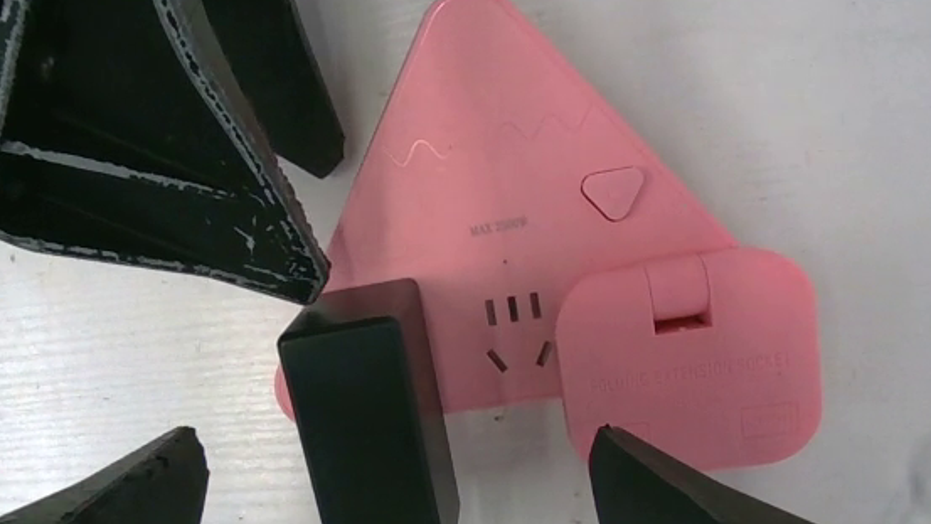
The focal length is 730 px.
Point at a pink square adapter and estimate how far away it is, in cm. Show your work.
Position in the image: (605, 305)
Opposite edges: (382, 118), (757, 464)
Size in pixels = sqrt((757 - 382)^2 + (464 - 118)^2) = 510 px
Actual size ≈ 13.8 cm
Depth = focal length * actual size / size in pixels = 730 * 13.8 / 510 = 19.8 cm
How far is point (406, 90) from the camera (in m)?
0.20
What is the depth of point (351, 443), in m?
0.18
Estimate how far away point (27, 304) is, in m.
0.27
